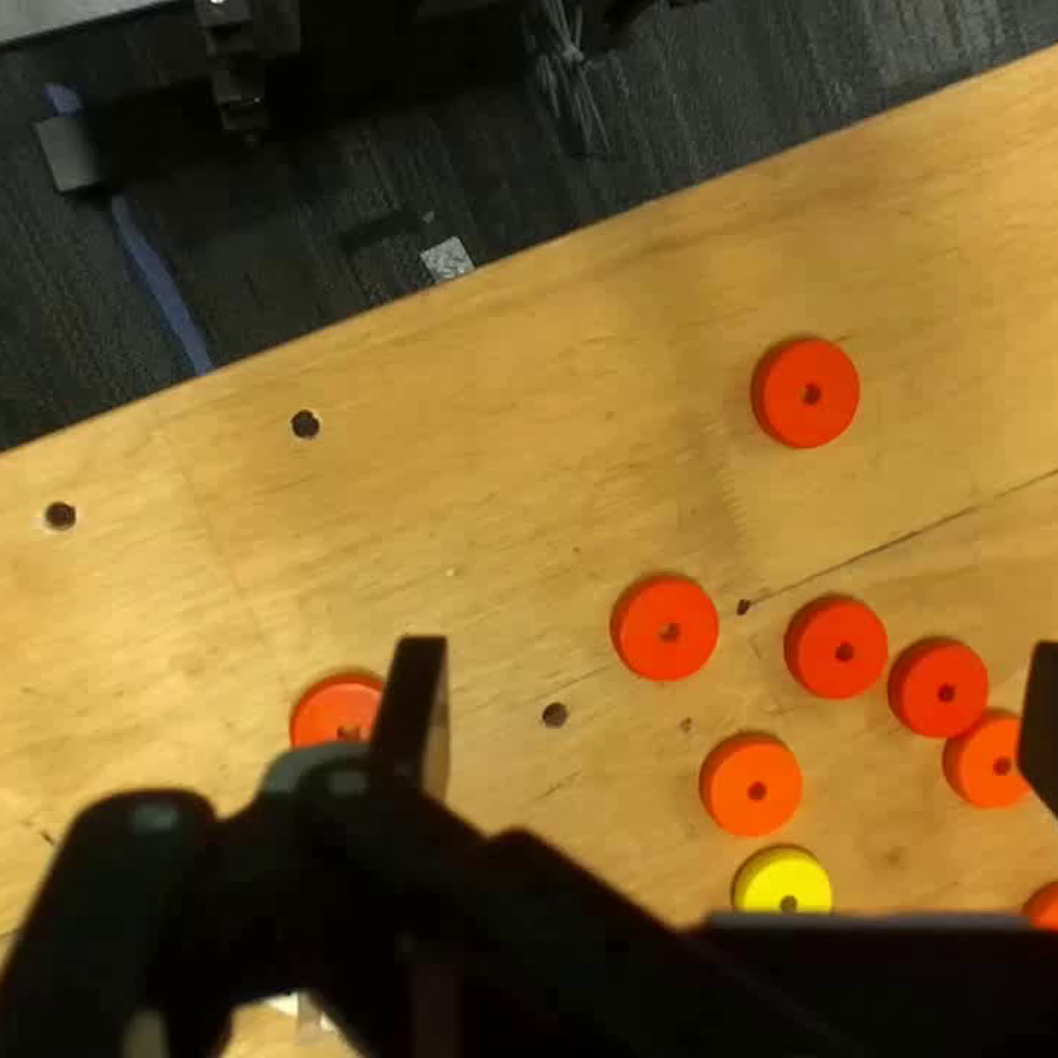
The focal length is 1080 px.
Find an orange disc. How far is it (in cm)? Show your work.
Location: (747, 776)
Edge pixels: (700, 786), (801, 786)
Apparent size = 801 - 700 = 101 px
Actual size ≈ 3.8 cm
Depth = focal length * actual size / apparent size = 1080 * 3.8 / 101 = 40.6 cm
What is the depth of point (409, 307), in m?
0.342
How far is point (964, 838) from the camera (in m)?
0.421
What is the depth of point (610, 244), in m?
0.351
